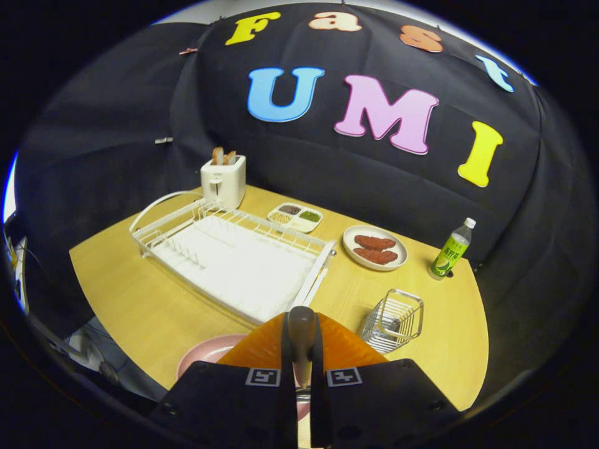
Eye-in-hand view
The surface at (322, 138) appears at a camera distance of 682 mm.
The nearer to the camera, of the green bottle at (451, 250) and the white toaster at (223, 179), is the green bottle.
Seen from the camera, the pink plate at (206, 357) lies at a depth of 217 mm.
The white toaster at (223, 179) and the green bottle at (451, 250) sit about 654 mm from each other.
Relative to the camera, the surface at (448, 320) sits at a depth of 333 mm.
From the viewpoint of this photo, the white dish rack at (237, 262) is 433 mm away.
Of the surface at (473, 185) and the surface at (236, 307), nearest the camera position is the surface at (236, 307).
